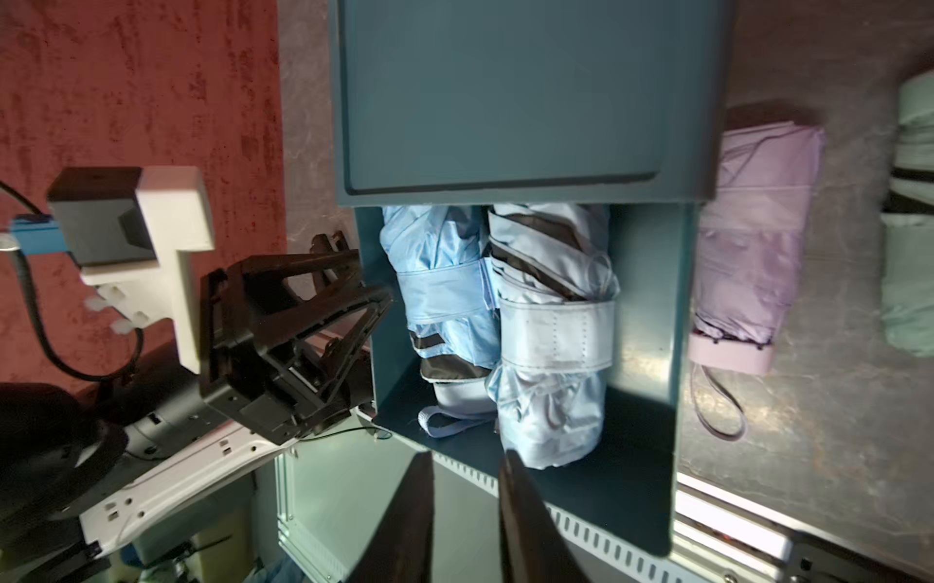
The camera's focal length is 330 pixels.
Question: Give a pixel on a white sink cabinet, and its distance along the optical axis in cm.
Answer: I can't see the white sink cabinet here.

Question: Hey, is the lilac umbrella seen at (747, 241) within 45 centimetres of your fingertips right now? Write 1 for yes and 0 for no.
Answer: 1

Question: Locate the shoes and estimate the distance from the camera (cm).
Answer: I can't tell, because I don't see any shoes.

